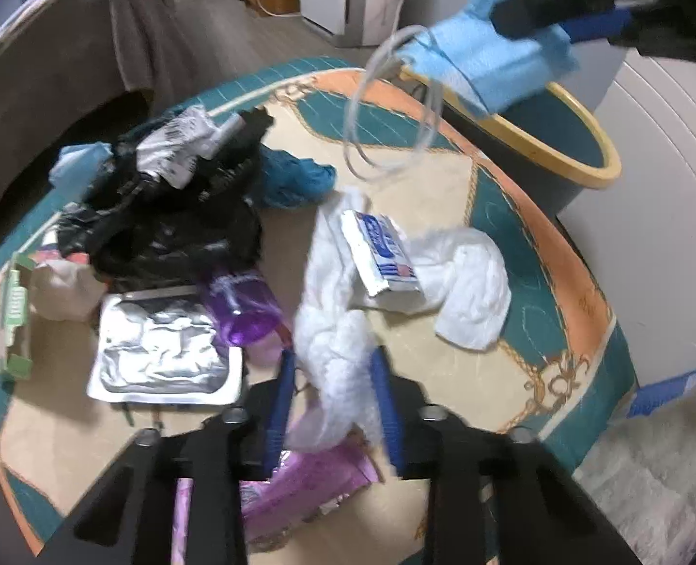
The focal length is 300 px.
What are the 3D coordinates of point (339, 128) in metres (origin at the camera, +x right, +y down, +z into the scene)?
(-0.005, -0.118, 0.207)

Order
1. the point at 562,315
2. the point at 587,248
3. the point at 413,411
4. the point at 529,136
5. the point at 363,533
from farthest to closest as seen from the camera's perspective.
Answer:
the point at 587,248 > the point at 529,136 > the point at 562,315 > the point at 363,533 > the point at 413,411

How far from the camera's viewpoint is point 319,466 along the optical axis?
0.111m

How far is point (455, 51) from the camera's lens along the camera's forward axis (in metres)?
0.082

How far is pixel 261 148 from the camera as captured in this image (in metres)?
0.143

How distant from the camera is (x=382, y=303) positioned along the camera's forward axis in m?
0.147

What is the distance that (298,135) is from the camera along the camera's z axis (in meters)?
0.204

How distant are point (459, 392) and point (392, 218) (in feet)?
0.349

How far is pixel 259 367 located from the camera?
14.0 centimetres

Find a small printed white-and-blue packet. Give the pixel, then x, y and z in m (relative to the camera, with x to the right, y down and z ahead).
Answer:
[380,255], at (0.016, -0.013, 0.144)

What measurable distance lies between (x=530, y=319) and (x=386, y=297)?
3.40 inches

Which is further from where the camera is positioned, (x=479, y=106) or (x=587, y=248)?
(x=587, y=248)

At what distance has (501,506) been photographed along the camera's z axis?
0.048 m

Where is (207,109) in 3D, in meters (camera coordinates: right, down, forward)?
(-0.122, -0.153, 0.208)

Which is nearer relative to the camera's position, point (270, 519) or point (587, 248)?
point (270, 519)

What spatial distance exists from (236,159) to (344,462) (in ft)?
0.476

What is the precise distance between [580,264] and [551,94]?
294 millimetres

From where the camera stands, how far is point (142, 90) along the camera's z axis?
1.359 feet

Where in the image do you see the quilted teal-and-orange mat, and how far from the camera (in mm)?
(549,266), 164 mm
